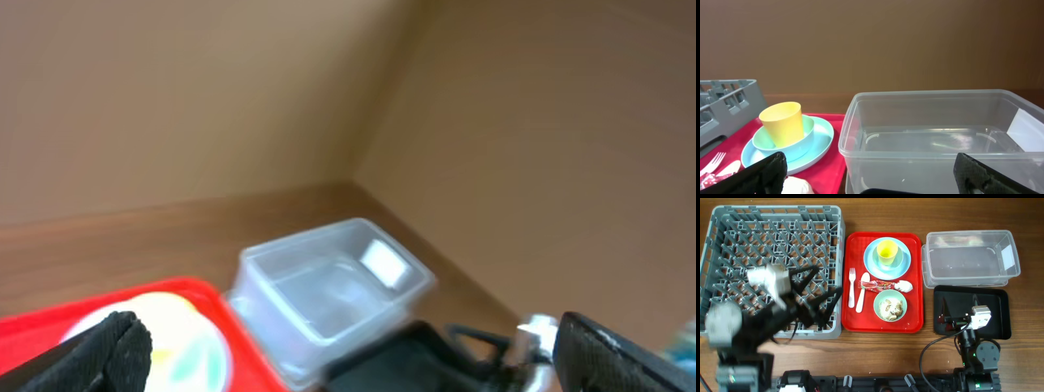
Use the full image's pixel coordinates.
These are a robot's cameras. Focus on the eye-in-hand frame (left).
Q1. Camera-to-point <419, 169> range in centimetres?
A1. 102.9 centimeters

Q2. Point <612, 354> closer than the tub near <324, 287>?
A2. yes

Q3. Along the camera's viewing axis, how much farther is point <305, 121> than point <636, 201> in centimetres?
A3. 14.8 centimeters

Q4. From the camera, how far is point <392, 140> in centimetres?
A4. 107.4 centimeters

Q5. Point <460, 374> is how far from the camera in centimetres?
A5. 42.0 centimeters

Q6. Find the distance between point <153, 315> and the camera. I need it in centimetres.
A6. 51.0 centimeters

